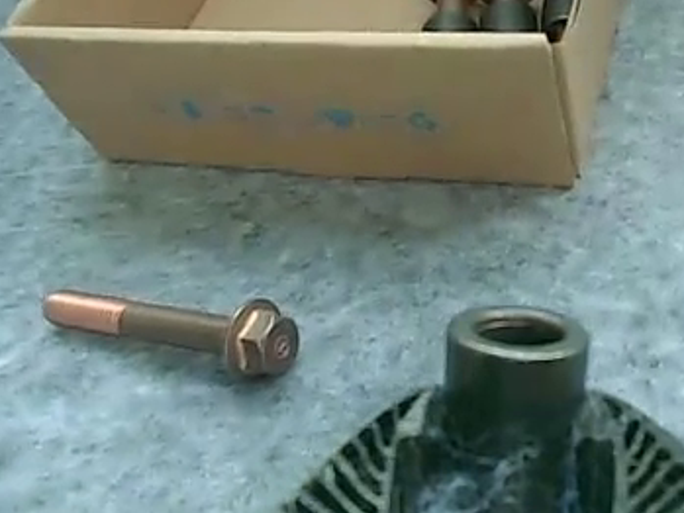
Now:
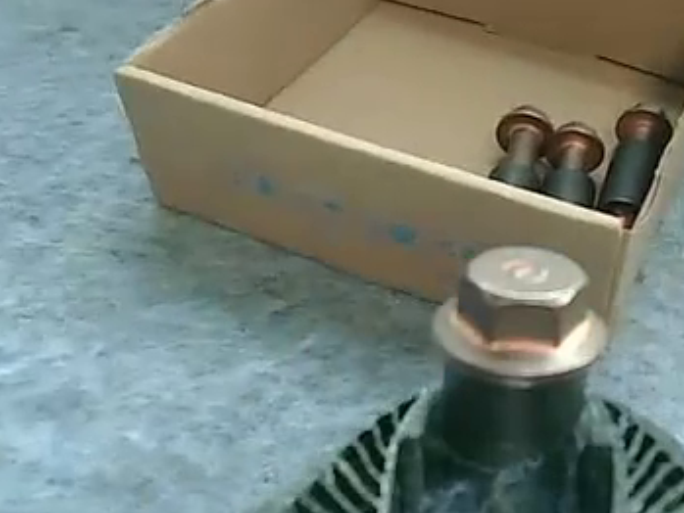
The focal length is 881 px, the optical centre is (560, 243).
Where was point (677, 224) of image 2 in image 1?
[633, 27]
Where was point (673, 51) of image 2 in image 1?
out of view
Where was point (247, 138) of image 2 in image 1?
[151, 65]
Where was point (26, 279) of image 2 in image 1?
[0, 269]
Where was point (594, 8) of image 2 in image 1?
out of view
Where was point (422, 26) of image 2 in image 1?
out of view
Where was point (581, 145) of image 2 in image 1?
out of view
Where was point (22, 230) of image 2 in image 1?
out of view
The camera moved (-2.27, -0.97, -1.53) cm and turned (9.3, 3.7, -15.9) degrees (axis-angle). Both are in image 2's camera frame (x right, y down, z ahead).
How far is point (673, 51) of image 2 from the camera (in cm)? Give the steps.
Match in image 1: out of view, so can't triangulate
Depth by eye: about 35.0 cm
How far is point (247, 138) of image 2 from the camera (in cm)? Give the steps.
Match in image 1: (151, 65)
Lens distortion: small
Without the rotation = (151, 65) rotated by (-9.3, -3.7, 15.9) degrees = (139, 93)
Shift in x = 139 - 247 = -108 px
Pixels from centre = 139 - 560 = -421 px
Depth = (focal length * move right - pixels from centre * move ahead) / shift = (881 * (-2.27) - (-421) * (-1.53)) / (-108) = (-1999.87 - 644.13) / (-108) = -2644 / (-108) = 24.5 cm
